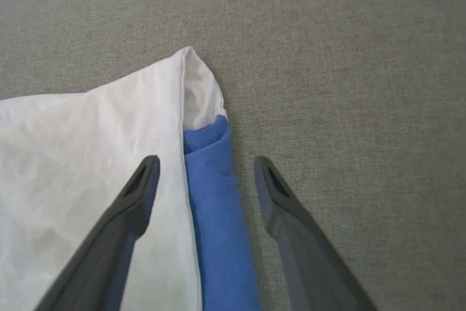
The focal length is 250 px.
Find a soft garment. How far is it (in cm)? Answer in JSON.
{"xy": [229, 284], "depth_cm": 13.9}
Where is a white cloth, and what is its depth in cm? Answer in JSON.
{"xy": [11, 168], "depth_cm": 17.6}
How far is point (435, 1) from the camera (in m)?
0.175
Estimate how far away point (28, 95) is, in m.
0.239
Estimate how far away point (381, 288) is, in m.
0.133
